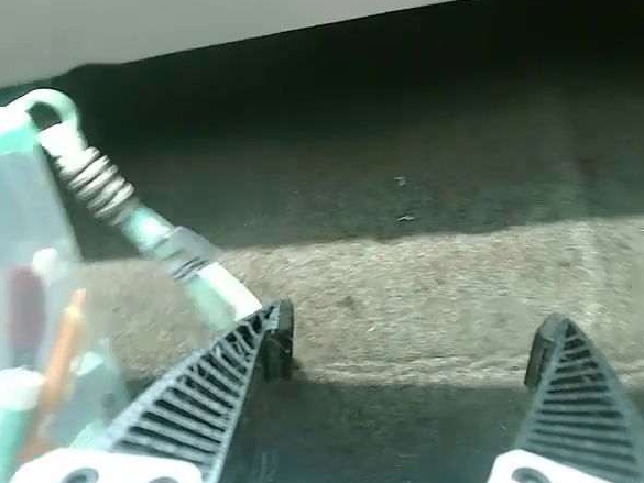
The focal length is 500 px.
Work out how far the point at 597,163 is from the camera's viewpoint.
0.344 meters.
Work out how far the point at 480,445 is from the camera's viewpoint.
0.305 meters.
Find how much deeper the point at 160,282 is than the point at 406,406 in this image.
0.092 meters.
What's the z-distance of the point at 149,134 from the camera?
0.473 meters.
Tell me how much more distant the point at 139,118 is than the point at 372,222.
0.108 meters.
